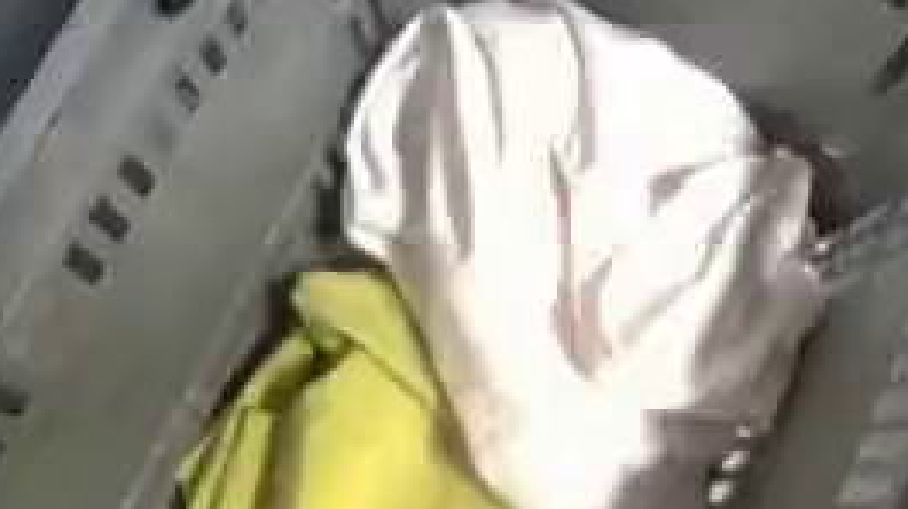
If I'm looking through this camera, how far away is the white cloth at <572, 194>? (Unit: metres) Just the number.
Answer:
0.467
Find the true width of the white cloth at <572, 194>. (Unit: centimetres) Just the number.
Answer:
22.4
